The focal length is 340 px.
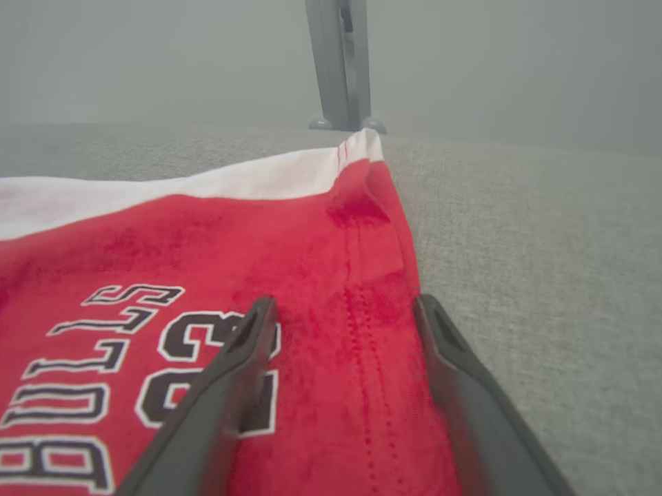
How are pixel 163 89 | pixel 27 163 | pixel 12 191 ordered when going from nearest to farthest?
1. pixel 12 191
2. pixel 27 163
3. pixel 163 89

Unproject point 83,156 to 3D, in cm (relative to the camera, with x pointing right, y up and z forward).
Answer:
(-16.2, 5.9, 22.7)

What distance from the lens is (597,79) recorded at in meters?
0.375

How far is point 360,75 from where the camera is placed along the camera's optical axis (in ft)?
1.589

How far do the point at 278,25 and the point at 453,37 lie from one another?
22.6cm

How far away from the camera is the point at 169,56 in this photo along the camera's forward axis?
0.572m

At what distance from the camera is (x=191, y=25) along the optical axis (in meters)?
0.518

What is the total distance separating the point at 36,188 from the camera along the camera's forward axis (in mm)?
180

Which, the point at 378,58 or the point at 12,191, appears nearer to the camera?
the point at 12,191

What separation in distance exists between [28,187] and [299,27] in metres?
0.398

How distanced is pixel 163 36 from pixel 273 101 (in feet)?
0.638

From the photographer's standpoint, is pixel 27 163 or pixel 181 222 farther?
pixel 27 163

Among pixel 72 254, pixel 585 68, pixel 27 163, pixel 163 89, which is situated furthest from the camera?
pixel 163 89

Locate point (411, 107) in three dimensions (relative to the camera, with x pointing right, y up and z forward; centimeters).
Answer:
(11.1, 19.6, 48.9)

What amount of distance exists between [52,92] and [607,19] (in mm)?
901

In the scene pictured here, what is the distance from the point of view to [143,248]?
14.9cm

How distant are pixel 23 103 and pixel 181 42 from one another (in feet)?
1.283

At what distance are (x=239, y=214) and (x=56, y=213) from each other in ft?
0.301

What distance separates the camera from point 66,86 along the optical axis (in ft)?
2.273

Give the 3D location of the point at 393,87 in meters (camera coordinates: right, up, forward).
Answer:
(0.084, 0.219, 0.480)

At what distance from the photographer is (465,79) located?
0.435 meters

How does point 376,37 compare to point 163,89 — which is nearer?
point 376,37

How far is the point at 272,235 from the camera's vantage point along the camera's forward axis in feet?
0.504
